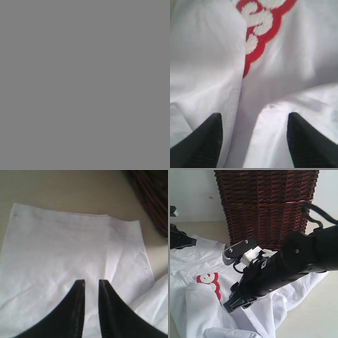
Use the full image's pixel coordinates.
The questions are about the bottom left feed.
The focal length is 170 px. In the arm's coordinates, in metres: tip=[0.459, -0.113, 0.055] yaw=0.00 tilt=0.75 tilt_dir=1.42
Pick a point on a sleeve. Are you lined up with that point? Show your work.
Sleeve: pixel (71, 247)
Spot straight below the gripper: (82, 301)
Error right in the picture ~ -0.016 m
Error up in the picture ~ 0.064 m
Picture right, in the arm's axes = (cos(yaw), sin(yaw)) = (cos(0.00), sin(0.00)) = (1.000, 0.000)
Picture up, in the arm's axes = (-sin(yaw), cos(yaw)) = (0.000, 1.000)
Move = error right * picture right + error up * picture up = -0.016 * (1.000, 0.000) + 0.064 * (0.000, 1.000) = (-0.016, 0.064) m
New position = tip + move = (0.459, -0.113) + (-0.016, 0.064) = (0.443, -0.049) m
Length of the move = sqrt((-0.016)**2 + 0.064**2) = 0.066 m
Lined up (within 0.02 m)? 0.066 >= 0.02, so no
